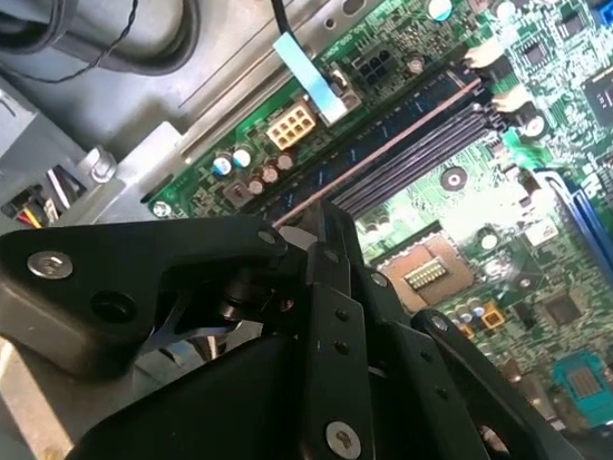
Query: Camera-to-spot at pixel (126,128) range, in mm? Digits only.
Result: 210
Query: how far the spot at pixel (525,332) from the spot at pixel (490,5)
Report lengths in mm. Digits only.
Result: 175
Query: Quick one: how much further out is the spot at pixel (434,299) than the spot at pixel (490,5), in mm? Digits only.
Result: 72
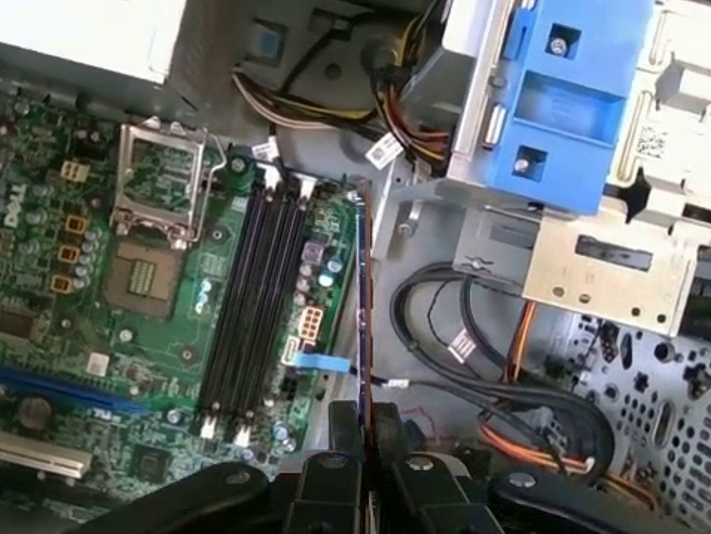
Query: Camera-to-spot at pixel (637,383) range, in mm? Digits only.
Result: 307
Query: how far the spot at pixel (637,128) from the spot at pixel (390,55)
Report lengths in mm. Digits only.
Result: 183
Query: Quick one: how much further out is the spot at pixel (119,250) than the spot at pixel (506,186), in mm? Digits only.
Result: 138
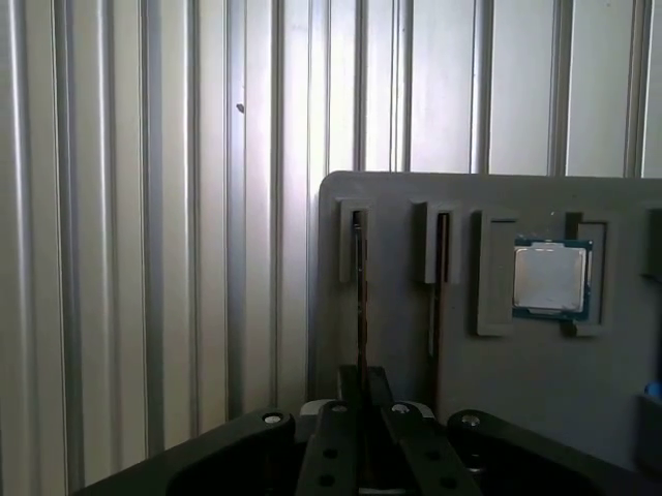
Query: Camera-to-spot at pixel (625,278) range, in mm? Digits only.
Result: 197
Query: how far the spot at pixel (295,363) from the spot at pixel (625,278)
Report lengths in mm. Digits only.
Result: 166
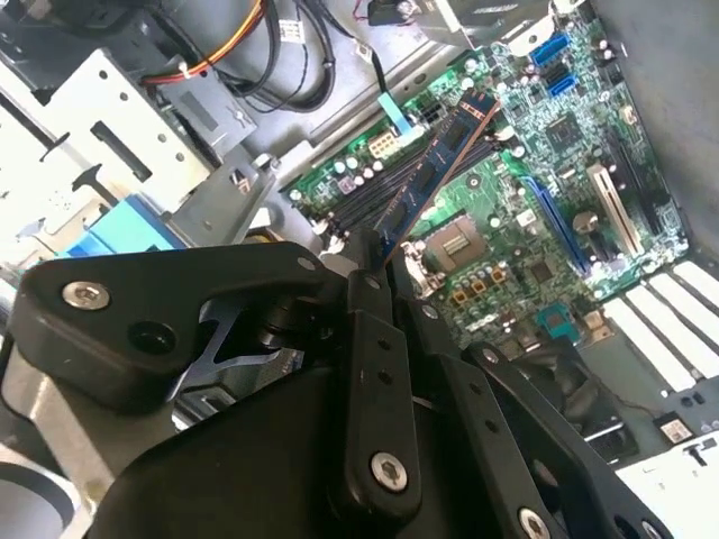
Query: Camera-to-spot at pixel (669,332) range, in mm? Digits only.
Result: 335
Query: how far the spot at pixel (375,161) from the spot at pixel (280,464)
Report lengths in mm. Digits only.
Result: 284
